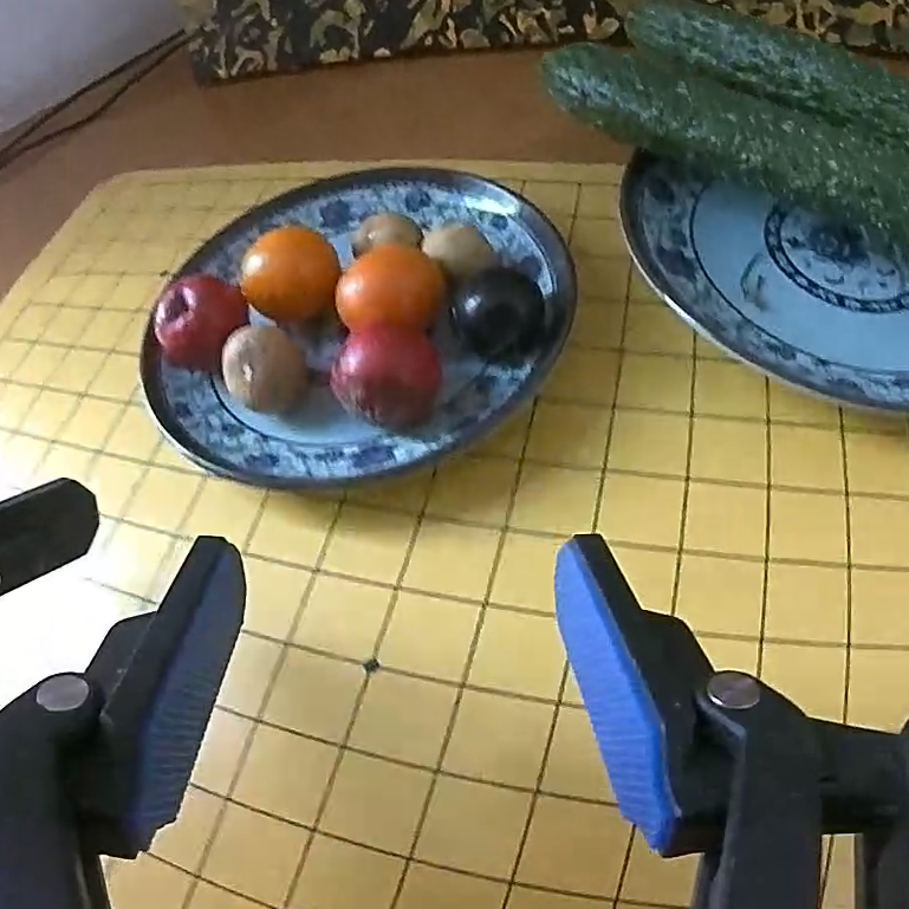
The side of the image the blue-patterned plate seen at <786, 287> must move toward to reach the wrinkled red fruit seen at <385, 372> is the left.
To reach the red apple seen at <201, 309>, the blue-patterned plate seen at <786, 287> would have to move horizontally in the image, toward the left.
